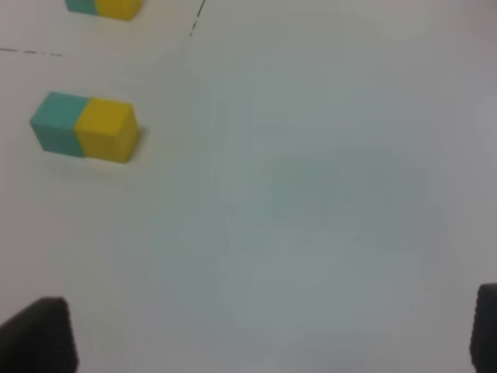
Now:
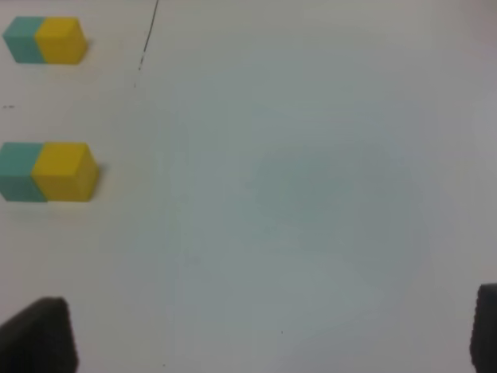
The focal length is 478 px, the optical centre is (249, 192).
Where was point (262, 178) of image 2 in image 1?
[303, 165]
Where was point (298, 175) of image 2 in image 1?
[340, 168]
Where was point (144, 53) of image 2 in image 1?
[198, 18]
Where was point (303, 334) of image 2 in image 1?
[326, 331]
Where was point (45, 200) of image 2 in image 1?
[83, 156]
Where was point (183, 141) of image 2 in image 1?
[227, 115]
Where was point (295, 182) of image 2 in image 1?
[337, 175]
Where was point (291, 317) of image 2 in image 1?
[315, 312]
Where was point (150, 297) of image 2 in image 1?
[176, 269]
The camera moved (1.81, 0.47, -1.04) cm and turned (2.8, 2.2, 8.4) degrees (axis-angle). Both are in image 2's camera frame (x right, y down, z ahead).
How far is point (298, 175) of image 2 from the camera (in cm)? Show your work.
Match in image 1: (340, 168)
Lens distortion: small
Without the rotation = (340, 168) rotated by (-2.8, -2.2, -8.4) degrees = (318, 180)
Disparity in x = 318 - 298 = 20 px
Pixels from centre = 318 - 249 = 69 px
Depth = (focal length * move right - pixels from centre * move ahead) / disparity = (478 * 1.81 - 69 * (-1.04)) / 20 = (865.18 - (-71.76)) / 20 = 936.94 / 20 = 46.8 cm
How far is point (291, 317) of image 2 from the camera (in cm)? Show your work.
Match in image 1: (315, 312)
Lens distortion: small
Without the rotation = (315, 312) rotated by (-2.8, -2.2, -8.4) degrees = (316, 327)
Disparity in x = 316 - 291 = 25 px
Pixels from centre = 316 - 249 = 67 px
Depth = (focal length * move right - pixels from centre * move ahead) / disparity = (478 * 1.81 - 67 * (-1.04)) / 25 = (865.18 - (-69.68)) / 25 = 934.86 / 25 = 37.4 cm
